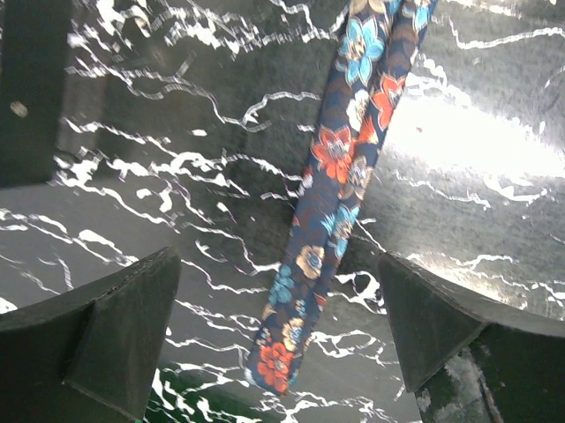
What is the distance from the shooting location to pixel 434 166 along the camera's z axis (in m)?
0.237

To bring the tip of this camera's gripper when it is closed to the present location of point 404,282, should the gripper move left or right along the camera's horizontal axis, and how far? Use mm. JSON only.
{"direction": "right", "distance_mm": 44}

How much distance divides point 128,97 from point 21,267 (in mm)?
190

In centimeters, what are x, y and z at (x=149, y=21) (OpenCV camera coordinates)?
(-10.1, -14.6, 25.6)

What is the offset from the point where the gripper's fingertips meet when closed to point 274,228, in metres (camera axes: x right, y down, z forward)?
(-0.006, -0.009, 0.115)

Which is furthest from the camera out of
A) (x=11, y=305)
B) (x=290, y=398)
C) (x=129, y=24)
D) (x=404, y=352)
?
(x=11, y=305)

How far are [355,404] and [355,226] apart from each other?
0.479ft

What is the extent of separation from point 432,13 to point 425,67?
33mm

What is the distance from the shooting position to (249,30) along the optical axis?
245 mm

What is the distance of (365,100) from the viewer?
22.8 cm

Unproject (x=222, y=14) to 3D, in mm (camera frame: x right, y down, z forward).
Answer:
(-44, -145, 246)

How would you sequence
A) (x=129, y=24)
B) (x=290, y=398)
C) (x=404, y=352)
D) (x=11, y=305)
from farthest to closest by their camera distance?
1. (x=11, y=305)
2. (x=290, y=398)
3. (x=129, y=24)
4. (x=404, y=352)

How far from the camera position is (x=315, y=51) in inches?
9.40

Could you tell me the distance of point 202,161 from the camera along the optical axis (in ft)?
0.874

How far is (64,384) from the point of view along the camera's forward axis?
2.78 inches

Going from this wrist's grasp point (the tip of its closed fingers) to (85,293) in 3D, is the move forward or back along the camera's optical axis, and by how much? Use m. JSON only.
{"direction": "back", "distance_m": 0.058}

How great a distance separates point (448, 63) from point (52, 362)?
256 millimetres

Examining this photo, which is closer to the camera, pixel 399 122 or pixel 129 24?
pixel 399 122

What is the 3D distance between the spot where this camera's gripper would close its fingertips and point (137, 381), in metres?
0.069

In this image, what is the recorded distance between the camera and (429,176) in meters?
0.239

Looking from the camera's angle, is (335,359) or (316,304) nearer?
(316,304)

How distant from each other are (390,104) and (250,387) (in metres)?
0.250

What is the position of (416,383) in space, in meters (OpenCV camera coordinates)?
(0.042, 0.054, 0.109)

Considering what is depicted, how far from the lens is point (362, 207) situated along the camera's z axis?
25.0 centimetres

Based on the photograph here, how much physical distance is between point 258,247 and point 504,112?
195mm

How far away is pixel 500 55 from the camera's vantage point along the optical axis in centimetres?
21.9

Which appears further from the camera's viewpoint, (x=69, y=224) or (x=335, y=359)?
(x=69, y=224)
